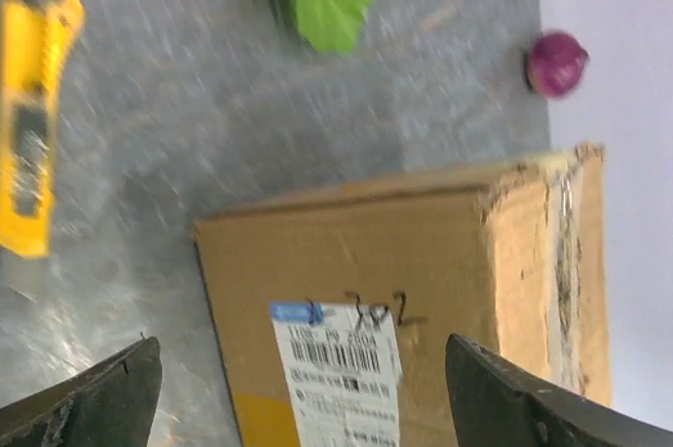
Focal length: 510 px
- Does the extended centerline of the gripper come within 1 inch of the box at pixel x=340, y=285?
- No
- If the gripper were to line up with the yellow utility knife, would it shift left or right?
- Left
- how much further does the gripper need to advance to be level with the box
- 2.6 inches
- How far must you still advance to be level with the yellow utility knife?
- 6.3 inches
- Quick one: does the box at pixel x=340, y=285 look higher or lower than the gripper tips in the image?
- Higher
